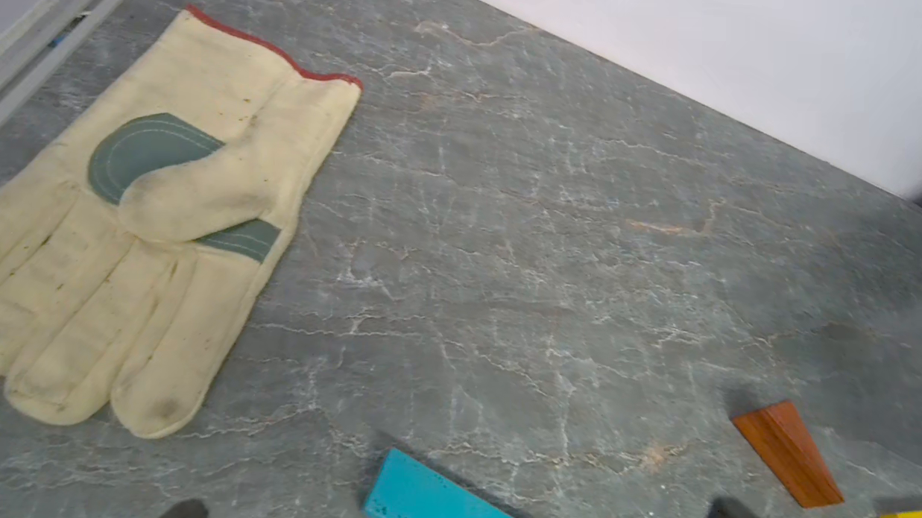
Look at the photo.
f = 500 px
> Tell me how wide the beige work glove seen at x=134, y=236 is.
136 mm wide.
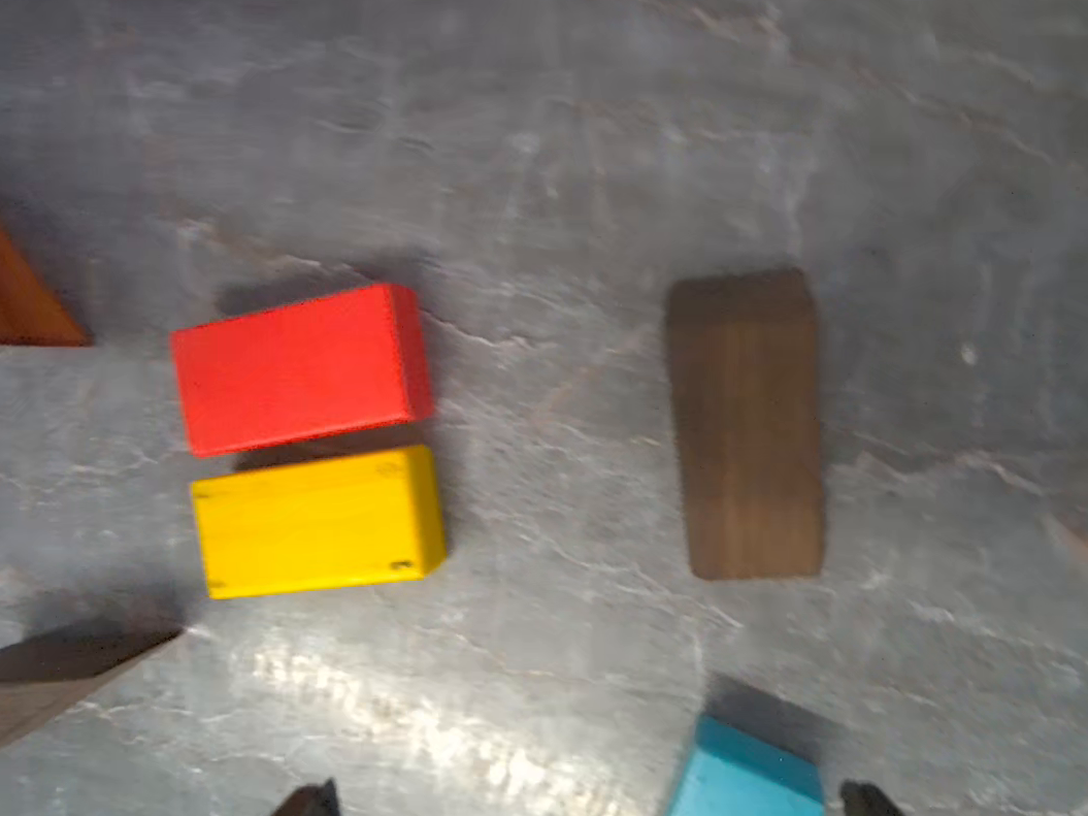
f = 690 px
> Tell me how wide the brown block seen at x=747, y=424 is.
29 mm wide.
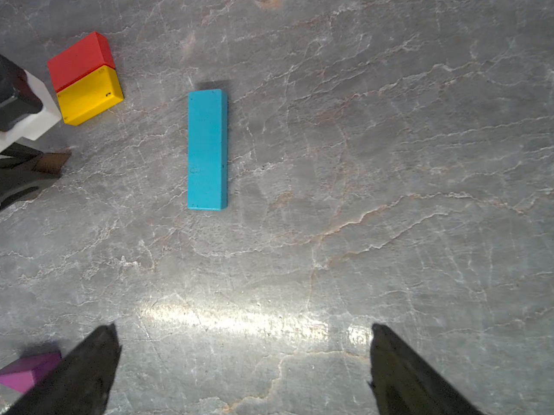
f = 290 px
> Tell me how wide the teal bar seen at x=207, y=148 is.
32 mm wide.
